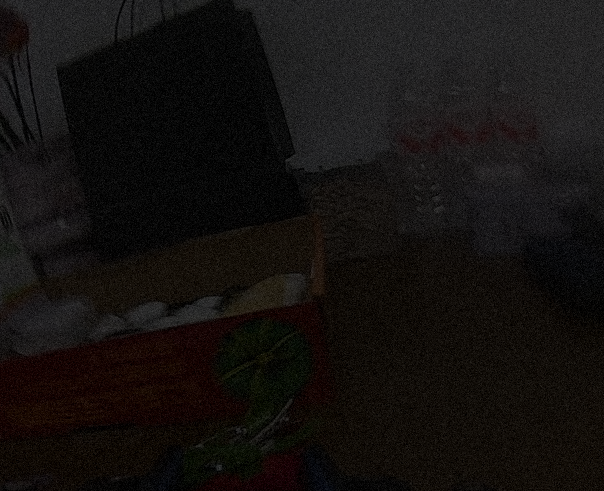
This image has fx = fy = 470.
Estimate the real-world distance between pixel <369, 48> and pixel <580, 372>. The distance from pixel <369, 48> to pixel <580, 372> is 439 millimetres.
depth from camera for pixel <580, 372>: The range from the camera to pixel <580, 372> is 246 millimetres.
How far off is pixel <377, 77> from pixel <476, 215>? The real-world distance between pixel <476, 215> and pixel <377, 77> is approximately 211 millimetres.
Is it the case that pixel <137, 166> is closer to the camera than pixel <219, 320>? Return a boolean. False
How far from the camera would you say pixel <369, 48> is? The distance between the camera and pixel <369, 48> comes out to 542 millimetres.
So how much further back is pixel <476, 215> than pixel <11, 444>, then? Along the optical axis, pixel <476, 215> is offset behind pixel <11, 444> by 186 millimetres.
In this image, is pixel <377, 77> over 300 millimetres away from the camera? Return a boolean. True
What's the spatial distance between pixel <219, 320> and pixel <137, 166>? The direct distance between pixel <219, 320> and pixel <137, 166> works out to 336 millimetres.
